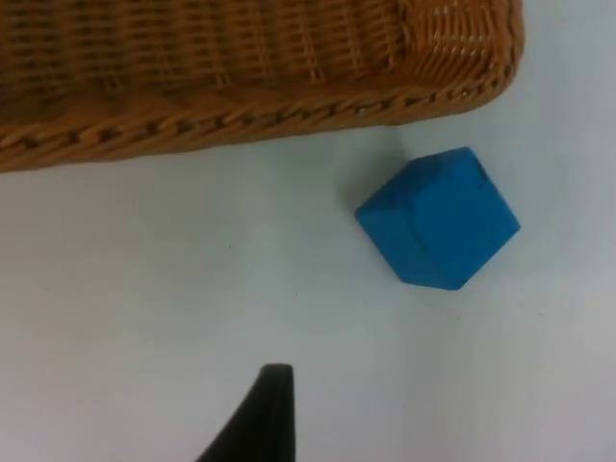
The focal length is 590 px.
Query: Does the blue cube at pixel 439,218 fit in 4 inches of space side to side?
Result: yes
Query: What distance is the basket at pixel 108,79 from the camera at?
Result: approximately 10.0 inches
